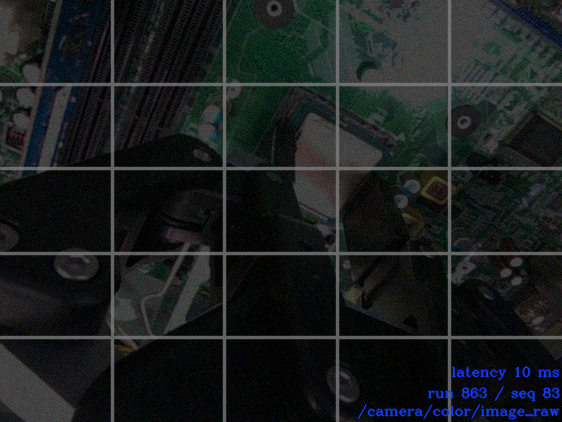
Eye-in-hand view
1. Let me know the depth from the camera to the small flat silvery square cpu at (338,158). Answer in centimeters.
Close to 15.2 centimetres.
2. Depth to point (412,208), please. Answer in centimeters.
Around 16.5 centimetres.
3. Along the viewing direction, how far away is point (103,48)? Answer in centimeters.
About 13.3 centimetres.
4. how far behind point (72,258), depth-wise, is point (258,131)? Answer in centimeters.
Point (258,131) sits 8.8 centimetres further back.
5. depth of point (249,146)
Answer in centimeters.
15.7 centimetres.
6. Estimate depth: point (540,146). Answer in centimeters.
The camera is 15.1 centimetres from point (540,146).
